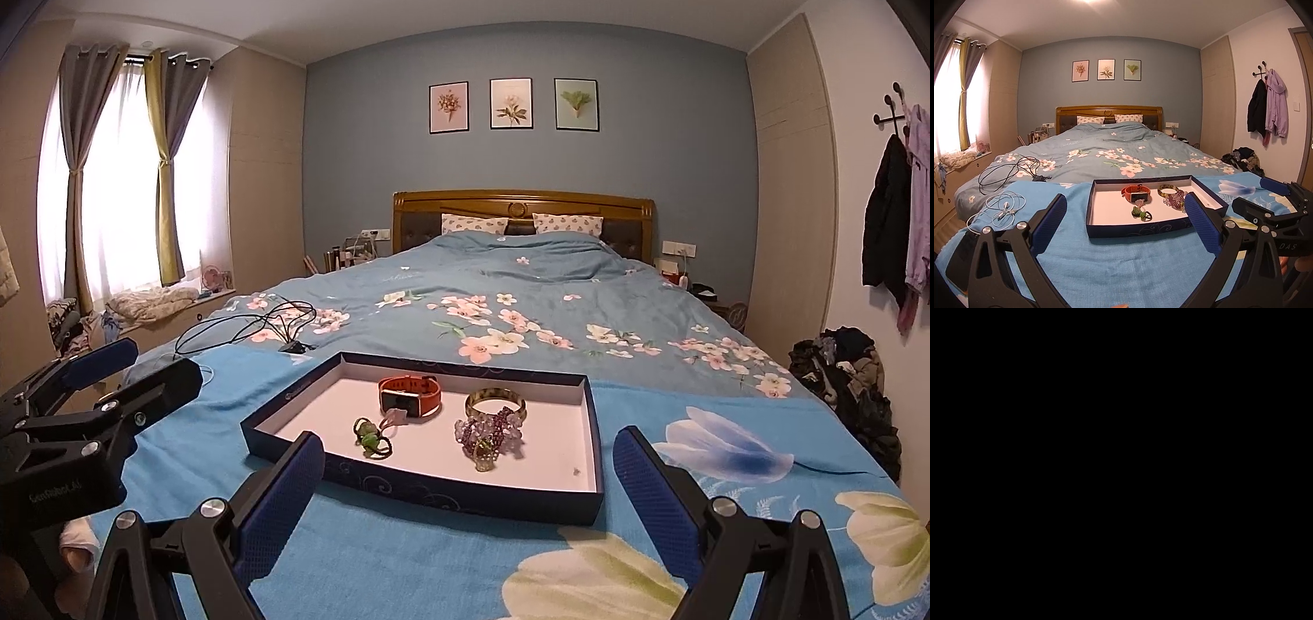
Seen from the camera, the dark blue tray at column 1138, row 231 lies at a depth of 0.2 meters.
Comparing how far the green bead charm at column 1138, row 213 and the surface at column 1168, row 99 are from the camera, the nearer is the green bead charm at column 1138, row 213.
As far as I can tell, the orange watch at column 1138, row 193 is 0.3 meters from the camera.
